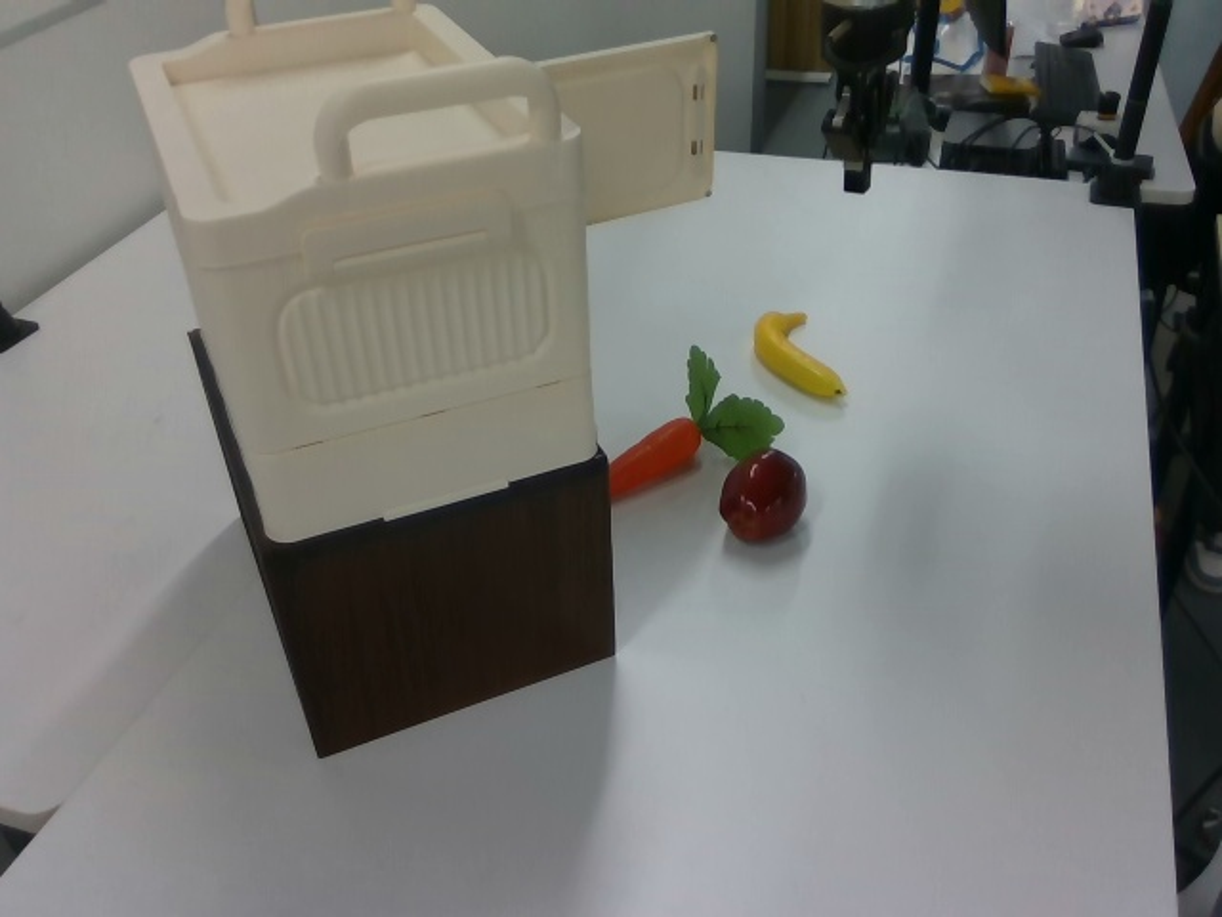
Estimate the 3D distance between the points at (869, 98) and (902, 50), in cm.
4.8
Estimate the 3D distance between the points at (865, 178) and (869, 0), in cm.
17.8
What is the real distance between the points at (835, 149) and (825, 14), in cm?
11.8
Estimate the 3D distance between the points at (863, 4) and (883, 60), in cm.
5.5
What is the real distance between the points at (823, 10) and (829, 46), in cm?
3.0
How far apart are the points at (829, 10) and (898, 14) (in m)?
0.058
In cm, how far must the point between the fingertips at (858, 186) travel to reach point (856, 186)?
1.7
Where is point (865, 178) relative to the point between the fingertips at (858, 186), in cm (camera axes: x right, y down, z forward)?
0.3, -0.3, -1.9
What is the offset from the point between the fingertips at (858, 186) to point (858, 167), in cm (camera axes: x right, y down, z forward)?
-0.6, -1.1, -3.0
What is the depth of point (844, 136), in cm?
101.6
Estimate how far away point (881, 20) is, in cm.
96.6
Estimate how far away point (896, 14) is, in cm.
96.9
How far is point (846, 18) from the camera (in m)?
0.975
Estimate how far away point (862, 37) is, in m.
0.975
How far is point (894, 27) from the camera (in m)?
0.975
